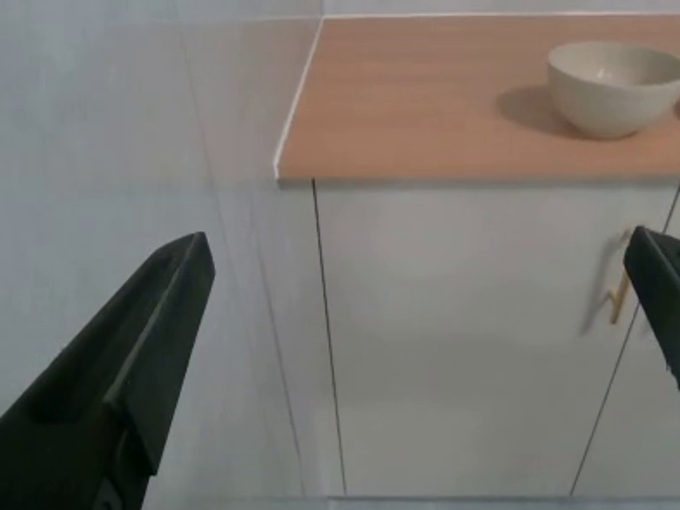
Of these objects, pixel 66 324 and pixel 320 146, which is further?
pixel 320 146

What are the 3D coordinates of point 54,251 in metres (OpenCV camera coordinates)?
(-0.097, -0.001, 0.199)

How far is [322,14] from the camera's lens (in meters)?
0.99

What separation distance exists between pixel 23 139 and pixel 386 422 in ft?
2.37

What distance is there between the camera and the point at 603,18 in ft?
3.21

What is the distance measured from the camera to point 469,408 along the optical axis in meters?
0.81

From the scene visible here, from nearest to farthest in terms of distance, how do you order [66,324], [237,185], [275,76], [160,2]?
[66,324], [160,2], [237,185], [275,76]

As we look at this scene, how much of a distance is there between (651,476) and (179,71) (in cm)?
97.0

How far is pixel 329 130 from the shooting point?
1.963 feet

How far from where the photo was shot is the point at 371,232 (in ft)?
2.00

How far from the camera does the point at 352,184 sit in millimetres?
572

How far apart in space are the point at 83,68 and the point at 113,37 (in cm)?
3.0

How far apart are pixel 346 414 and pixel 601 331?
37.1 cm

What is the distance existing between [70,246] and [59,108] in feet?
0.16

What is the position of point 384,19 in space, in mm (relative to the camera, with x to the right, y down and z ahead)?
(82, -419, 1008)

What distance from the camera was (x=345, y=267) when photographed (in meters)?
0.64

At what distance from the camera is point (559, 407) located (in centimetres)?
80.1

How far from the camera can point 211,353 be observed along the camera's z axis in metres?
0.36

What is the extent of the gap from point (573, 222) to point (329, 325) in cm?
31.2

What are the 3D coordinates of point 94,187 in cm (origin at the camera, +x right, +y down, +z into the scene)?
(-9.5, -2.6, 22.7)

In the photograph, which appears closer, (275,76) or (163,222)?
(163,222)

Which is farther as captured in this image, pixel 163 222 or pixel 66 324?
pixel 163 222

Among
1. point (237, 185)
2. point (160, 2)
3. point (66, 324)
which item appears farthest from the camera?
point (237, 185)
